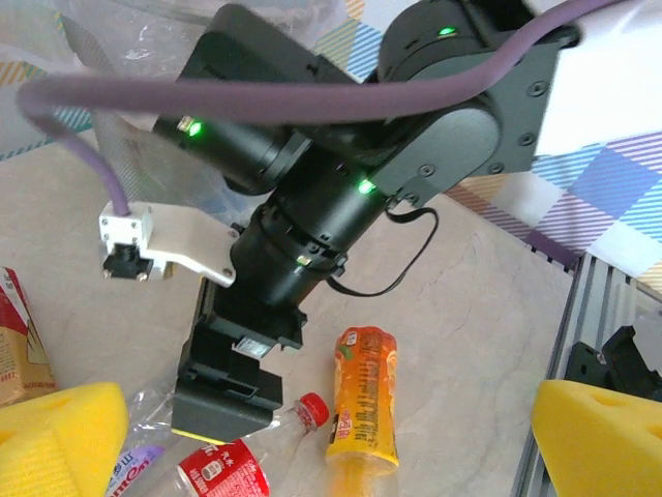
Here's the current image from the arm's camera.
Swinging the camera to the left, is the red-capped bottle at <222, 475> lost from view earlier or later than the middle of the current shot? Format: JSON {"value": "later"}
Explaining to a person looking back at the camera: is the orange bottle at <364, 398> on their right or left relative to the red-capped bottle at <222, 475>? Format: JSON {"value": "left"}
